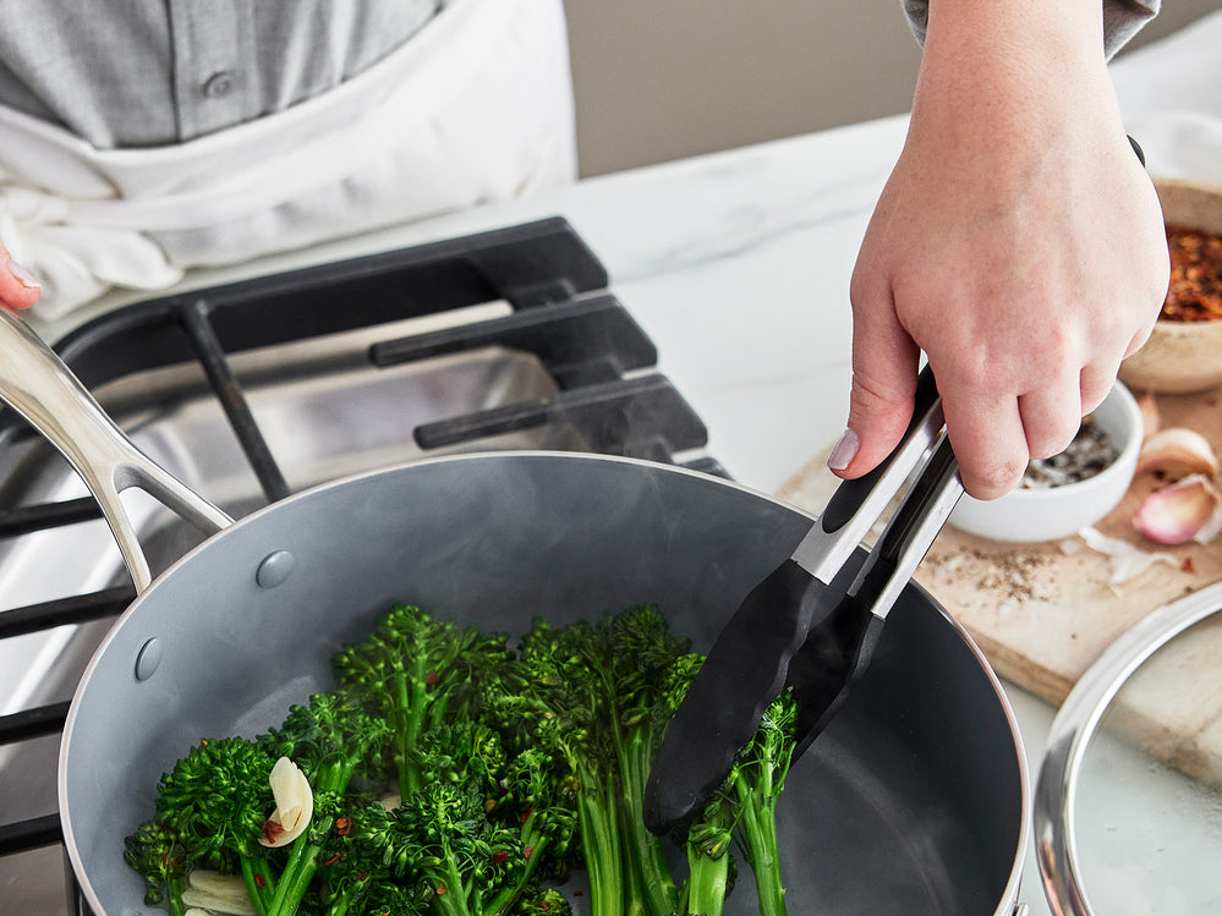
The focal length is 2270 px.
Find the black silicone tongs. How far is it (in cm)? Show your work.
Position in the image: (810, 618)
Edges: (647, 824), (942, 428)
Apparent span = √((942 − 647)² + (824 − 428)²) = 494 px
True span ≈ 13.1 cm
Distance from the camera = focal length × true span ÷ apparent span = 2270 × 13.1 ÷ 494 = 60.2 cm
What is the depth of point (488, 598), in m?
0.713
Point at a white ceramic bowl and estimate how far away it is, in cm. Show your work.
Position in the image: (1069, 498)
Edges: (976, 536), (1140, 432)
Apparent span = √((1140 − 976)² + (536 − 432)²) = 194 px
True span ≈ 6.3 cm
Distance from the camera = focal length × true span ÷ apparent span = 2270 × 6.3 ÷ 194 = 73.7 cm
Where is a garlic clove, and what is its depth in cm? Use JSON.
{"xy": [1183, 513], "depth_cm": 74.2}
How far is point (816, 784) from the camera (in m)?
0.681
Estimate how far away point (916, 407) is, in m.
0.599
